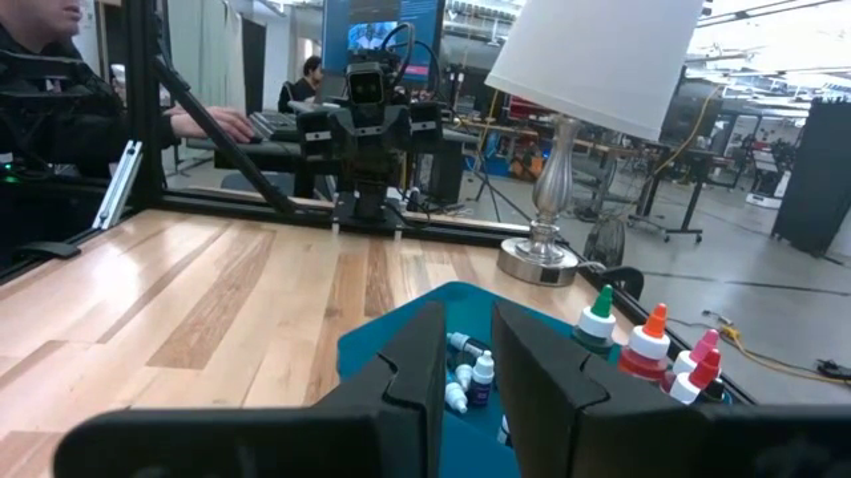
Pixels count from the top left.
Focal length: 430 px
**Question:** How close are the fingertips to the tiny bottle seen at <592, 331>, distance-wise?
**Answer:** ~0.273 meters

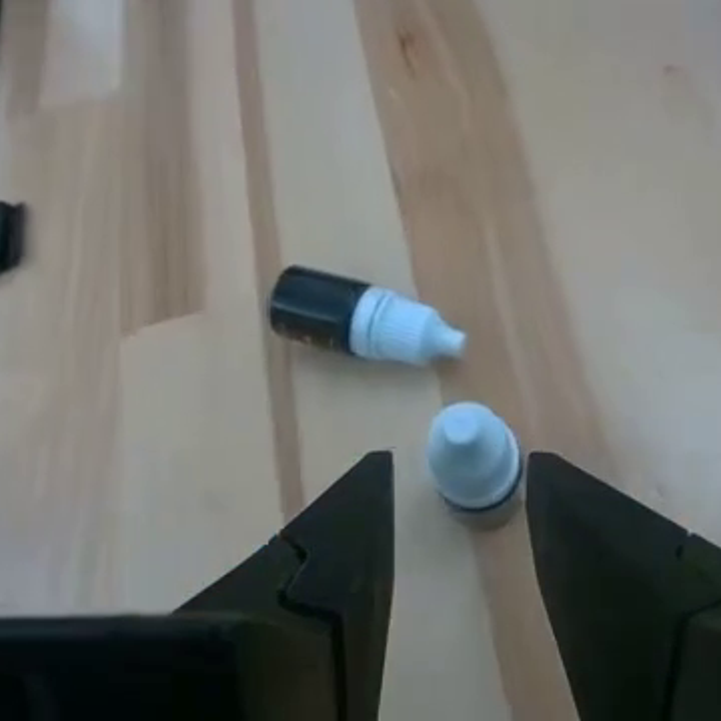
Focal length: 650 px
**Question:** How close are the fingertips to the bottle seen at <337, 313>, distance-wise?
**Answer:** ~0.062 meters

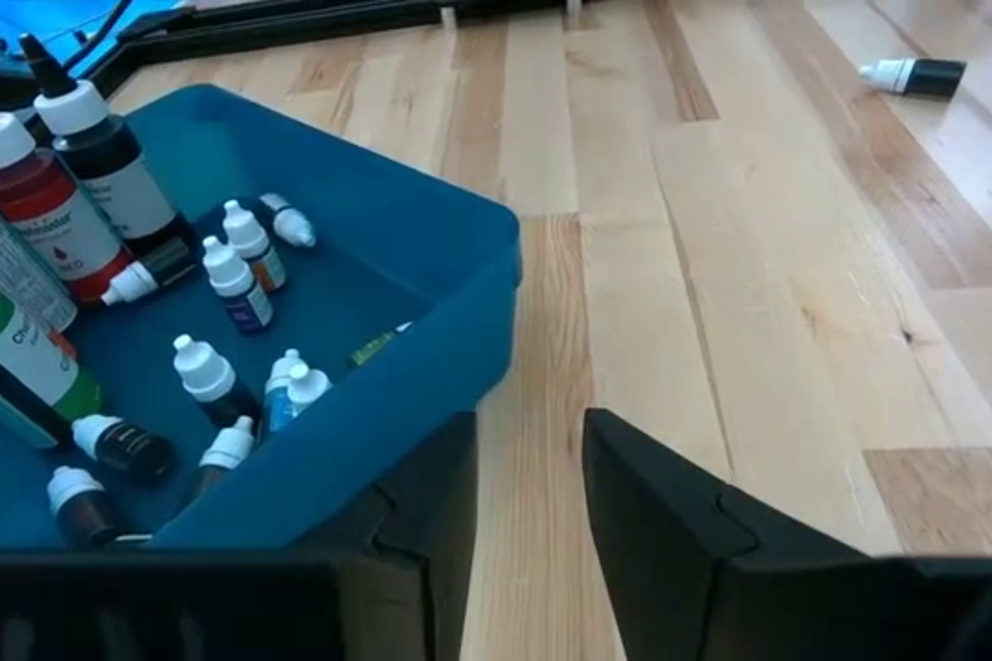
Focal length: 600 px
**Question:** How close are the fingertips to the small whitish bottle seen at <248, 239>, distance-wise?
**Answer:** ~0.223 meters

